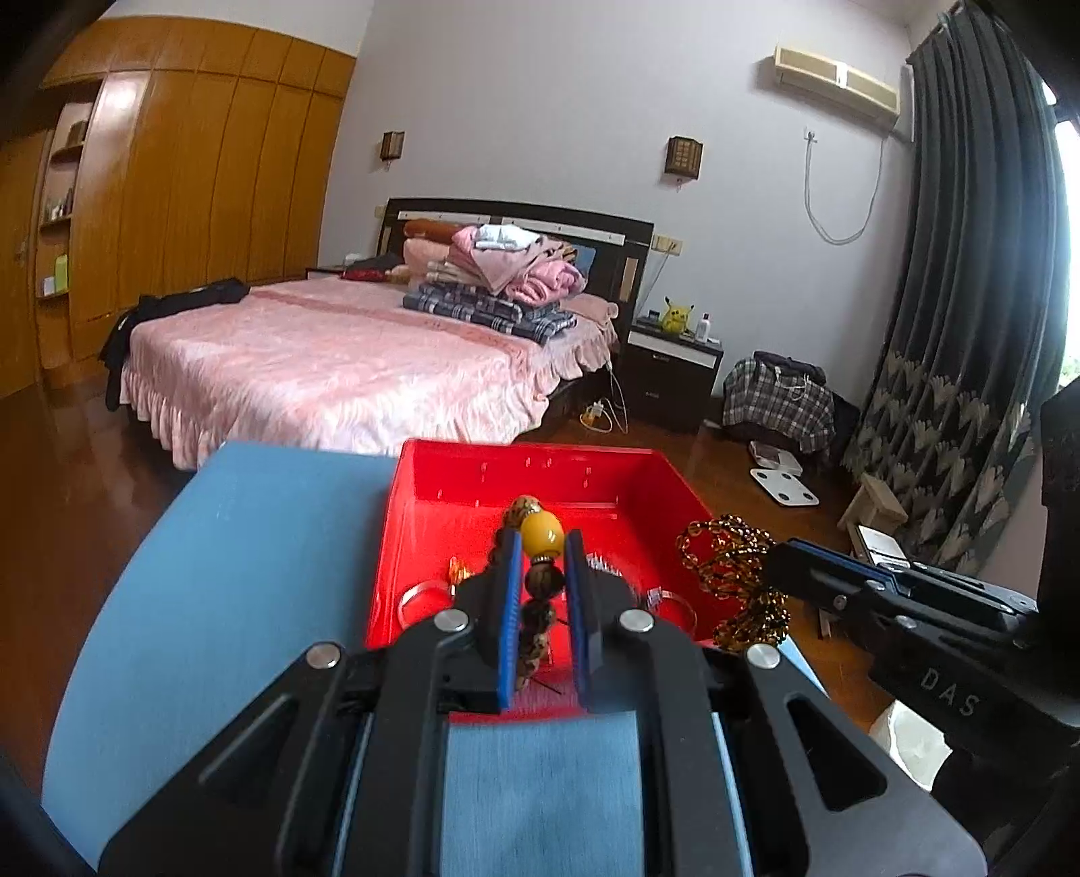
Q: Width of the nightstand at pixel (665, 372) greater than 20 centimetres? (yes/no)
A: yes
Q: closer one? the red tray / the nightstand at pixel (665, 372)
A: the red tray
